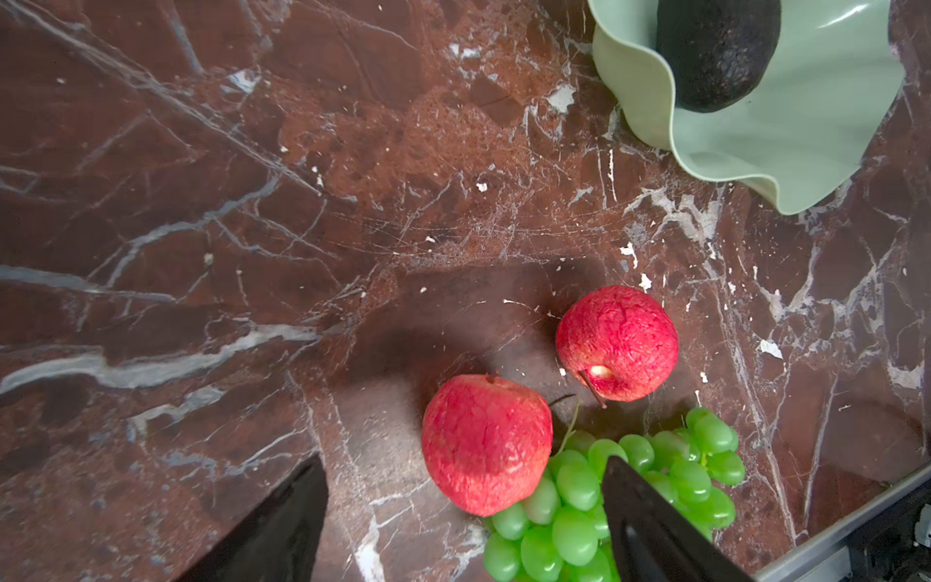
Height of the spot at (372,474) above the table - 0.0 cm
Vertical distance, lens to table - 17.4 cm
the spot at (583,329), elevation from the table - 3.7 cm
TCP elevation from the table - 8.3 cm
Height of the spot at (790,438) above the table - 0.0 cm
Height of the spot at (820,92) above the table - 4.2 cm
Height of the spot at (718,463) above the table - 3.7 cm
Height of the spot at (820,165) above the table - 5.9 cm
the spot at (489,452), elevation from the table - 5.6 cm
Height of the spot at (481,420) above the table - 5.1 cm
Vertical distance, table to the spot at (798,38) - 3.1 cm
